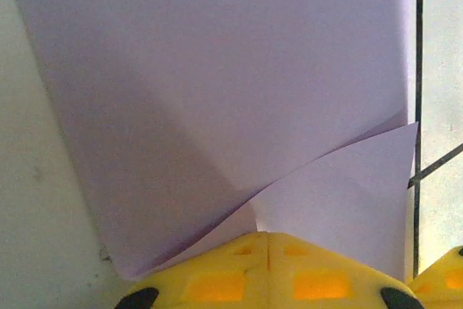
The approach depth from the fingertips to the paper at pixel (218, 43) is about 6 mm.
